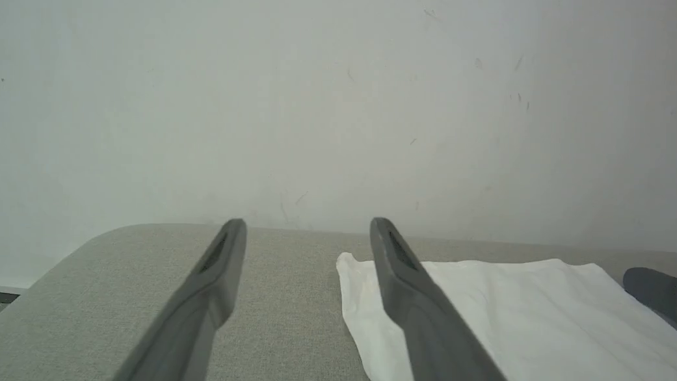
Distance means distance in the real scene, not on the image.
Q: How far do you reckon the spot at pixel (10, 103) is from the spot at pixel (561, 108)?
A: They're about 100.8cm apart.
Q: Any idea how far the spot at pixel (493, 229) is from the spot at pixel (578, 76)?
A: Around 30.3cm, point to point.
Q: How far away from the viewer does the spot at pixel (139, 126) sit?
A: Approximately 56.9cm.
